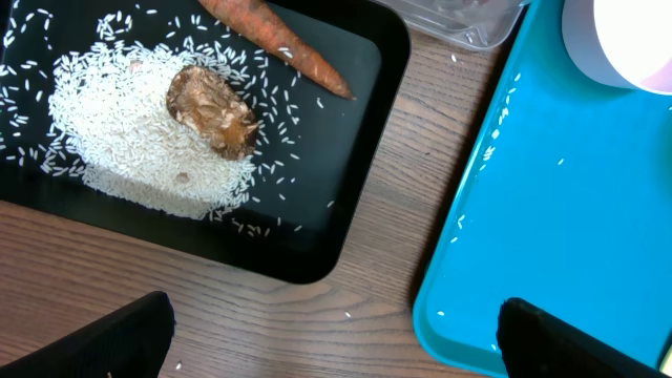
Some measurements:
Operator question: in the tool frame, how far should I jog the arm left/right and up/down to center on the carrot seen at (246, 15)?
5.7 cm left and 7.7 cm up
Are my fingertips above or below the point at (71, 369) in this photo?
above
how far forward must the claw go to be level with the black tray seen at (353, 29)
19.3 cm
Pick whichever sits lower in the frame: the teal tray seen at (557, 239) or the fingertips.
the fingertips
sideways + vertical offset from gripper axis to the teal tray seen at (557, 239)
18.4 cm right and 8.9 cm down
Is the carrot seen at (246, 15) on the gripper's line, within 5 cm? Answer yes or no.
no
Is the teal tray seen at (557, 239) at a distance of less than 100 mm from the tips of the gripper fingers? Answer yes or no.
no
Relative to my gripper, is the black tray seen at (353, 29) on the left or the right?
right
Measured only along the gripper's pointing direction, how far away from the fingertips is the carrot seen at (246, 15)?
17.1 cm
